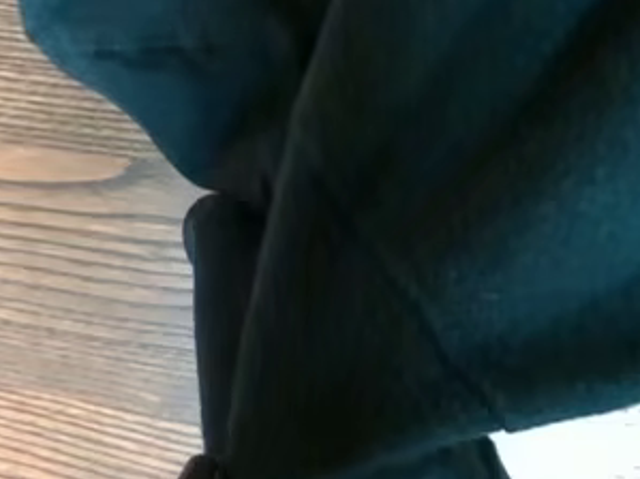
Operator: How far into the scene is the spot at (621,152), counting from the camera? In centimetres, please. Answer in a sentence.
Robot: Along the camera's viewing axis, the spot at (621,152) is 16.4 cm out.
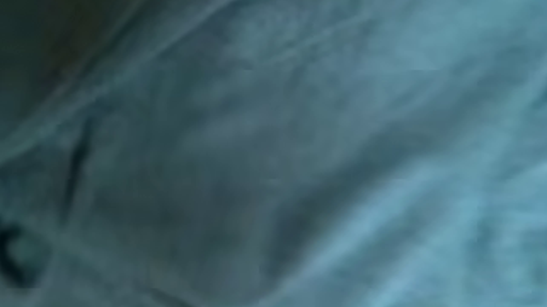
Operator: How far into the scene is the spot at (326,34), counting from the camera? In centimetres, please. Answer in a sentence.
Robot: Along the camera's viewing axis, the spot at (326,34) is 16.4 cm out.
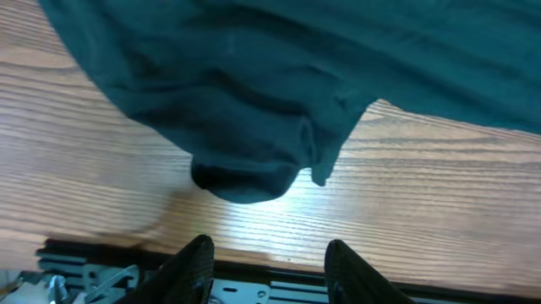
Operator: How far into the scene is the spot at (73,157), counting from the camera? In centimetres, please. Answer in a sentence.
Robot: Along the camera's viewing axis, the spot at (73,157) is 25.3 cm out.
